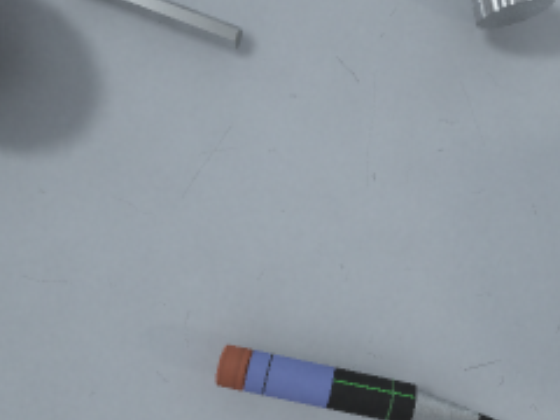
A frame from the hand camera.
the spot at (533, 400) z distance from camera = 22 cm
Euclidean the marker at pixel (337, 388)–the spot at (388, 43) = 14 cm
the marker at pixel (337, 388) camera depth = 21 cm
the spot at (388, 43) depth (from camera) = 23 cm
line length the spot at (117, 19) to the spot at (54, 381) = 14 cm
the spot at (92, 306) camera depth = 23 cm
distance camera to the spot at (297, 138) = 23 cm
